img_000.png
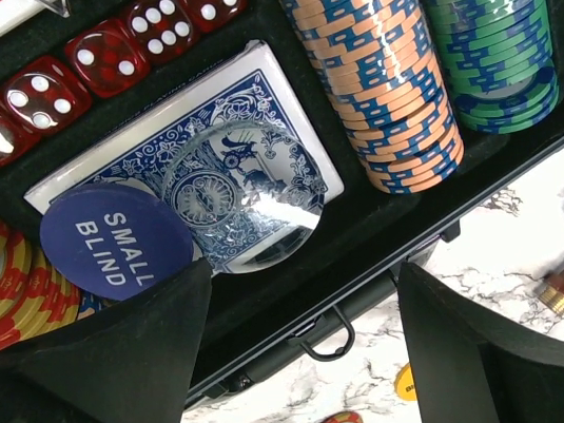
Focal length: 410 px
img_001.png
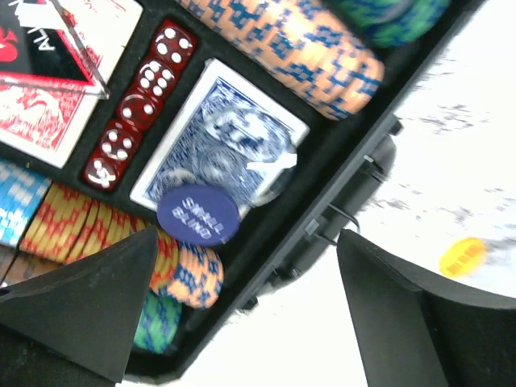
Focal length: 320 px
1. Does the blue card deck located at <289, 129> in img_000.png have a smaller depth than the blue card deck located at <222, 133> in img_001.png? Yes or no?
yes
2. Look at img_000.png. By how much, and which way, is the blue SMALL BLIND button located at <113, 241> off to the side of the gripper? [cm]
left: 6 centimetres
